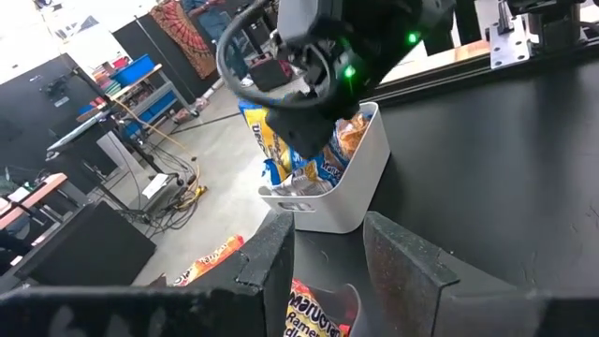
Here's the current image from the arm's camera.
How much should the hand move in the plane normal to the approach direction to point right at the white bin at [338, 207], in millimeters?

right: 32; down: 109

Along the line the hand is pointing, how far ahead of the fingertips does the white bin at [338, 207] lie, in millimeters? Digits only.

231

